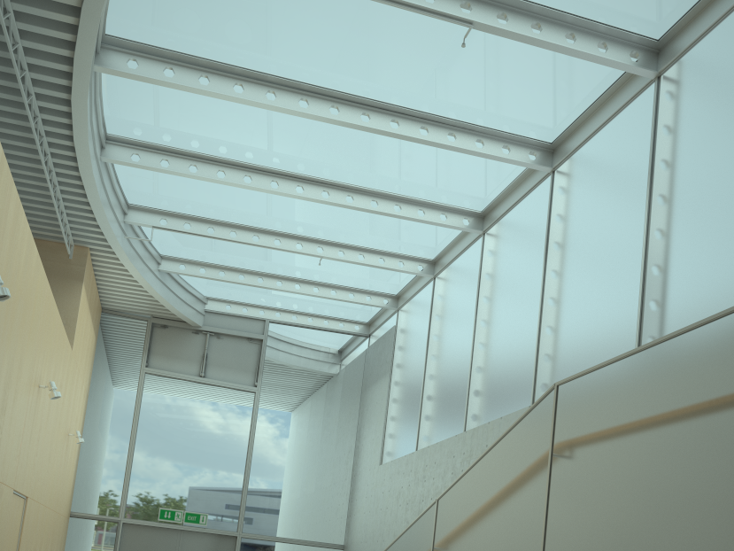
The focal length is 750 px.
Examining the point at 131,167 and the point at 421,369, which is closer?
the point at 131,167

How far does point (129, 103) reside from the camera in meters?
8.32

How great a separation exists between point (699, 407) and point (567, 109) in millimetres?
5477

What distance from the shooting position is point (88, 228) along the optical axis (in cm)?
1006

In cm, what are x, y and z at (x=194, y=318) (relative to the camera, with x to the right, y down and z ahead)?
(-299, 75, 1350)

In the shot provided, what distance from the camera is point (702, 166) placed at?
5.93 metres

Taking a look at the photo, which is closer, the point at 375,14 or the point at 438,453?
the point at 375,14

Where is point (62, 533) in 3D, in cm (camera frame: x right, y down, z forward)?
(-475, 389, 1122)

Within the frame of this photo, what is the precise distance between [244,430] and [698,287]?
9414 millimetres

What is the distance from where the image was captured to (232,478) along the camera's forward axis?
13.0m

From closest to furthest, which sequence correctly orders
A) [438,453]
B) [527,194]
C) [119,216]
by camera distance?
[527,194], [438,453], [119,216]

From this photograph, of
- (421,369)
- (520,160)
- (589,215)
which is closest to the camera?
(589,215)

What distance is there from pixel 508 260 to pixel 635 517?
6.19 metres

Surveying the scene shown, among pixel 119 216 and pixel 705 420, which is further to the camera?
pixel 119 216

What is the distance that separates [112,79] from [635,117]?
15.7 feet

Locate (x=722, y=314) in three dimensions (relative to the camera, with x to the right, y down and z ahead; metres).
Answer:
(1.32, 0.14, 2.82)

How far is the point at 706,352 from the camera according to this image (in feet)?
9.36

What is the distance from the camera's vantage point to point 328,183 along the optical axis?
9546mm

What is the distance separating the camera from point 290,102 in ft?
25.6

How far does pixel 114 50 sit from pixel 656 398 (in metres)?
6.01

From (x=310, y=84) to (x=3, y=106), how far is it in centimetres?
273

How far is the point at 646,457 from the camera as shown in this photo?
2.99 m

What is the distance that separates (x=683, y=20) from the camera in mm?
6632
